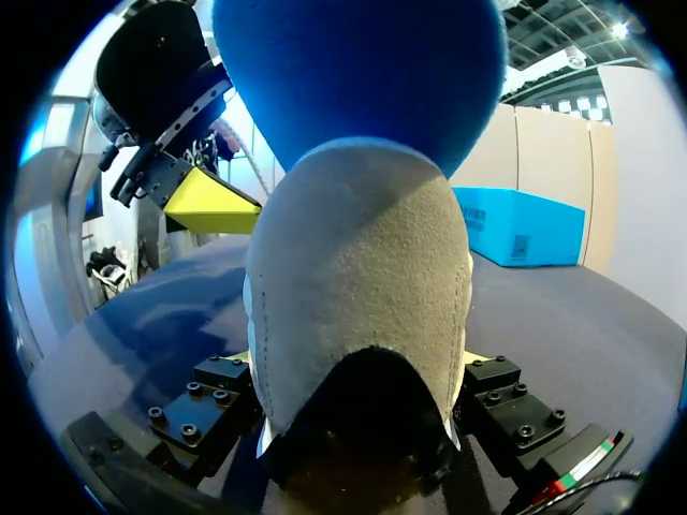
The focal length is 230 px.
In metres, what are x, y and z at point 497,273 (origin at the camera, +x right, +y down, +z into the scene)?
(0.231, 0.015, 0.324)

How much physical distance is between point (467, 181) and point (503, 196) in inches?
66.26

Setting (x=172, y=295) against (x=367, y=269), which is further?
(x=172, y=295)

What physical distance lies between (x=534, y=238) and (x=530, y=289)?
14.3cm

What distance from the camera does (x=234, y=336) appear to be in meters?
0.17

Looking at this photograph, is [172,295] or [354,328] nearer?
[354,328]

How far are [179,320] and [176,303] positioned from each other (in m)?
0.05

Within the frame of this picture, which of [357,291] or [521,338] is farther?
[521,338]

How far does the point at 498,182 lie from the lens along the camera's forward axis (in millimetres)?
1669

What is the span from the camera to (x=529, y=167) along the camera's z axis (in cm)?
149.6

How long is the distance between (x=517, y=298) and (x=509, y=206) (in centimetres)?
18.0

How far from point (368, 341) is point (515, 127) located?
242.6cm

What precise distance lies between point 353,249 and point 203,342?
0.573ft

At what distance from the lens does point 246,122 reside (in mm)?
1403

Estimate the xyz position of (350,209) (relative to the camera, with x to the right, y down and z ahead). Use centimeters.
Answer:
(-0.2, -1.4, 5.5)

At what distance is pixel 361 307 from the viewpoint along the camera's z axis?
54 millimetres

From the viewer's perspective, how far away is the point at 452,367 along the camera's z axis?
0.06 meters

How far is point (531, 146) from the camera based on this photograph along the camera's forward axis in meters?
1.41

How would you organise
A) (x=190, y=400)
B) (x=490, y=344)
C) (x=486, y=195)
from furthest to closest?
(x=486, y=195)
(x=490, y=344)
(x=190, y=400)

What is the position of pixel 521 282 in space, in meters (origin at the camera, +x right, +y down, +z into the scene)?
(0.250, 0.029, 0.281)

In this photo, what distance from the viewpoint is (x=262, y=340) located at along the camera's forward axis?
6.0cm

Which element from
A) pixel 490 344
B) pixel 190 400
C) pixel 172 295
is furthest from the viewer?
pixel 172 295

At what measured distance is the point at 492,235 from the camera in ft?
1.25
